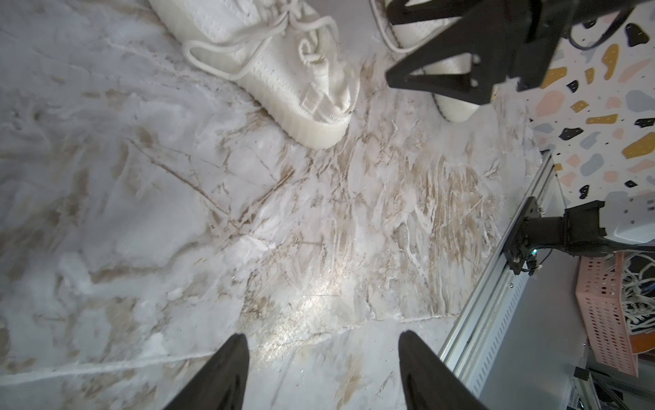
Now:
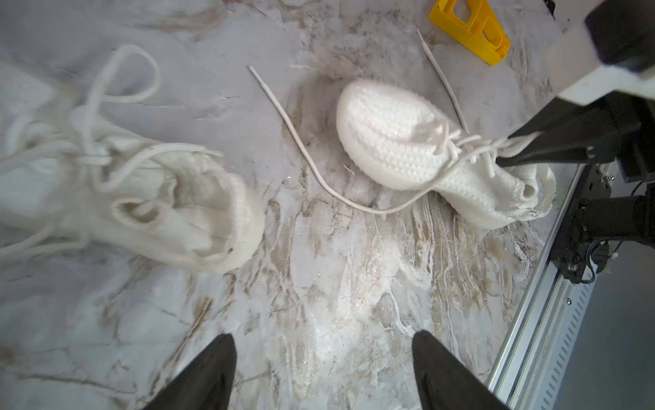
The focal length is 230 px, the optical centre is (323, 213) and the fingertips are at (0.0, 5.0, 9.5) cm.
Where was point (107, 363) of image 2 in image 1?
[215, 181]
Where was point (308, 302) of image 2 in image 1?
[355, 204]
